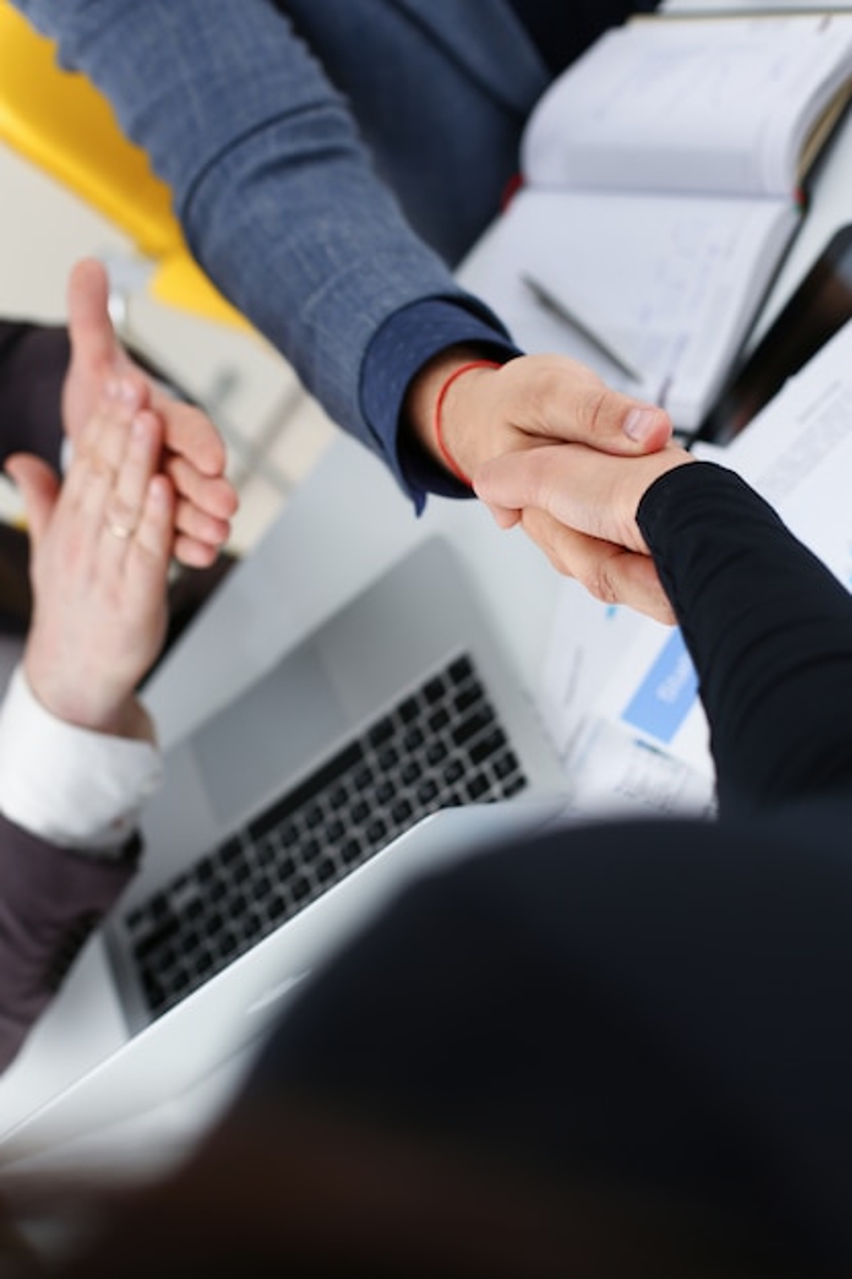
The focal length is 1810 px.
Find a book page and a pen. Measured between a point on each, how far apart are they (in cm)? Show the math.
Book page: at (634, 282), depth ~ 108.9 cm
Pen: at (579, 325), depth ~ 109.1 cm
Gap across the image ~ 4.2 cm
Depth gap = 109.1 - 108.9 = 0.2 cm
Total distance = sqrt(gap across the image**2 + depth gap**2) = sqrt(4.2**2 + 0.2**2) = 4.2 cm
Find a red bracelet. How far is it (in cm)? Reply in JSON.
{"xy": [438, 415], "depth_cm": 98.4}
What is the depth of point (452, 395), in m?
0.976
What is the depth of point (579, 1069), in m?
0.554
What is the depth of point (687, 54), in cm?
113.5
